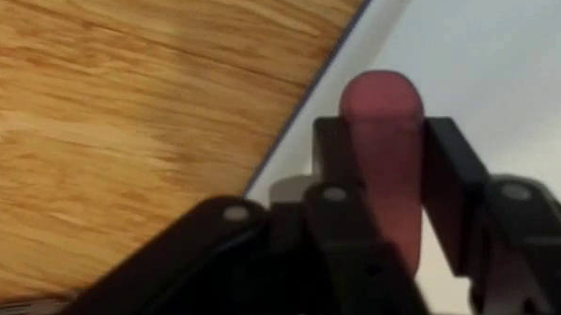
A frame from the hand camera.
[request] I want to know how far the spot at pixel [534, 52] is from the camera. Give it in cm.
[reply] 24 cm
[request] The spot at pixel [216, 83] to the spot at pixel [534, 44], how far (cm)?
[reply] 11 cm
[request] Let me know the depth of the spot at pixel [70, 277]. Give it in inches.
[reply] 11 in
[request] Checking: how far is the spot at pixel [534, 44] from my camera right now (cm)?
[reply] 24 cm
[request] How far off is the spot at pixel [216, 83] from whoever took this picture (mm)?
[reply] 255 mm
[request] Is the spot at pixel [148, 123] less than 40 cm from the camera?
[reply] yes
